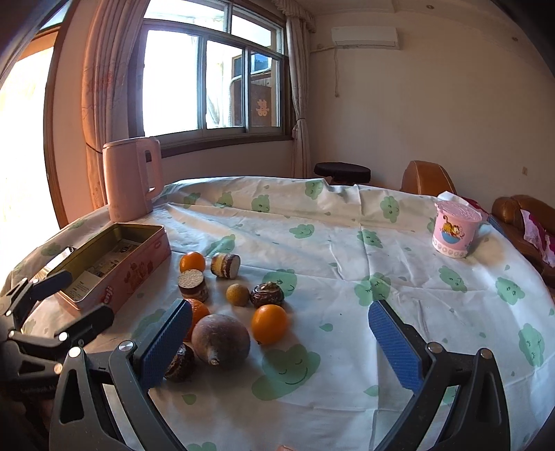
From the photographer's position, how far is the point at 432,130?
5.378 feet

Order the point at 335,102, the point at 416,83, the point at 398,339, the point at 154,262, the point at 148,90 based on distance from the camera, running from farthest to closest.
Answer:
the point at 335,102
the point at 416,83
the point at 148,90
the point at 154,262
the point at 398,339

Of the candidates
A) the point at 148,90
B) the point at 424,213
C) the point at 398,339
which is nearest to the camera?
the point at 398,339

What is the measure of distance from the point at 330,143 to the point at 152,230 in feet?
8.094

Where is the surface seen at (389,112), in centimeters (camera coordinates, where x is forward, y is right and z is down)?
(182.6, 120.9, -140.5)

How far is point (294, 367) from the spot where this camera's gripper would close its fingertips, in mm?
81

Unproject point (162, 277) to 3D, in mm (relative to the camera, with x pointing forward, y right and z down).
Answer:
(267, -167, 55)

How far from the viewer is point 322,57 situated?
6.113ft

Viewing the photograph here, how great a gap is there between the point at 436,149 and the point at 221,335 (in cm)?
256.8

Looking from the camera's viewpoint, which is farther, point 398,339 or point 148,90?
point 148,90

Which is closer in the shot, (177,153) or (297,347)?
(297,347)

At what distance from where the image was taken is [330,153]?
7.863ft

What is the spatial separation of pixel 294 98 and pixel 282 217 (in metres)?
2.148

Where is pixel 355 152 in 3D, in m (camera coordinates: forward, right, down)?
(2.247, 0.882, -1.013)

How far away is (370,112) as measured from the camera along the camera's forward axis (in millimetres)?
1938

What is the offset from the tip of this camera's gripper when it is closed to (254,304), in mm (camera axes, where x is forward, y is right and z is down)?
(91, -29, 34)

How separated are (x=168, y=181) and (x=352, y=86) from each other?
2194 mm

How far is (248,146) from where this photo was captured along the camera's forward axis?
1769 mm

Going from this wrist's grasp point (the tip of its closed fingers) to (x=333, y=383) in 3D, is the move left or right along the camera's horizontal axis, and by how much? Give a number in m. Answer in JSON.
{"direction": "right", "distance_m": 0.043}

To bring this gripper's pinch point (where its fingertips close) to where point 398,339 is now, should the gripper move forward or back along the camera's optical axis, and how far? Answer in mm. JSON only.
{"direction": "back", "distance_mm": 54}

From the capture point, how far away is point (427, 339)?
0.167 metres

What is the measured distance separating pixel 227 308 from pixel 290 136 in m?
2.374

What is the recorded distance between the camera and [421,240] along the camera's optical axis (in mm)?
351

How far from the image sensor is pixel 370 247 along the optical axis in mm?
327

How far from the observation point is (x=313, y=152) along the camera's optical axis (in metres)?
2.489

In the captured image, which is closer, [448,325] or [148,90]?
[448,325]

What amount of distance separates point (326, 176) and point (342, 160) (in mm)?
537
